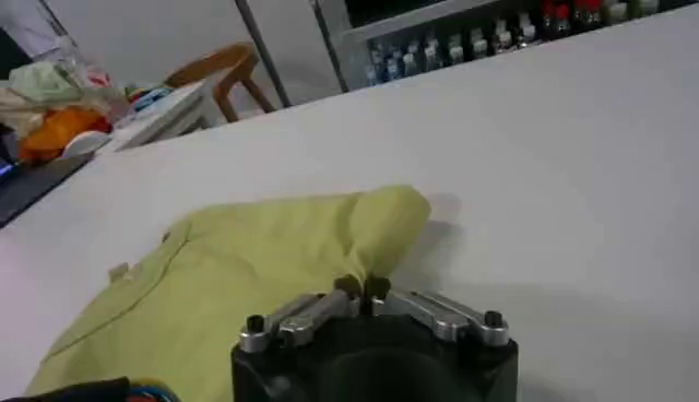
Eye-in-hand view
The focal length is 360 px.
Could you check if the T-shirt at 240,284 is closer to the camera than 5.5 inches?
Answer: No.
Please tell me the depth of the point at 560,280 as seen from the camera. Roughly is fine. Don't use digits.
Answer: Eight inches.
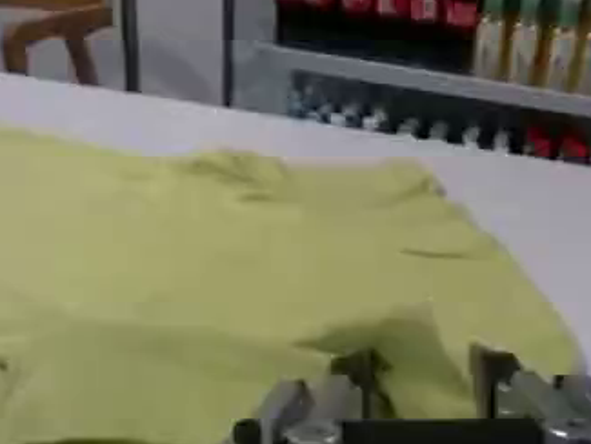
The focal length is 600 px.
Could you check if the point at 71,381 is closer to the camera than 20 inches?
Answer: Yes.
Please tell me the depth of the point at 391,48 as seen from the camera. Roughly is fine. Don't use digits.
Answer: Fifty-one inches.
